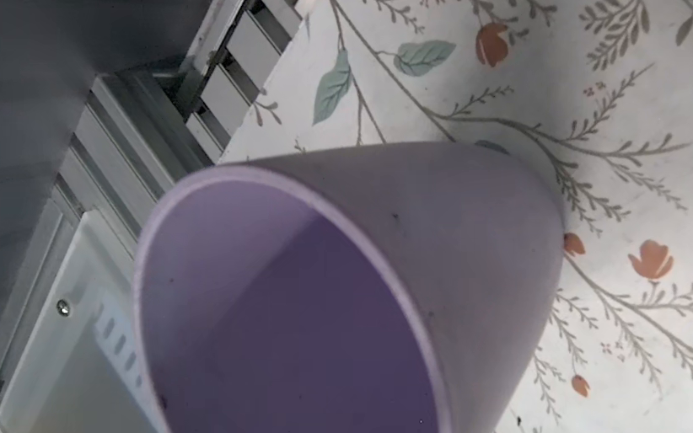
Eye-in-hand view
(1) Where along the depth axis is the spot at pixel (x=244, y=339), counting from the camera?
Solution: It's about 15.2 cm away.
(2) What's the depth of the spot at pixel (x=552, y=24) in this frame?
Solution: Depth: 16.4 cm.
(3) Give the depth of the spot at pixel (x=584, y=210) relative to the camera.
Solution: The depth is 17.0 cm.
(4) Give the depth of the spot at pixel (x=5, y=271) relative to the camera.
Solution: Roughly 40.2 cm.
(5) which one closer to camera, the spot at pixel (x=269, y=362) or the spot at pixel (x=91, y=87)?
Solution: The nearer one is the spot at pixel (x=269, y=362).
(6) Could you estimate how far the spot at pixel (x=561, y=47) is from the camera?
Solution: It's roughly 16.4 cm from the lens.
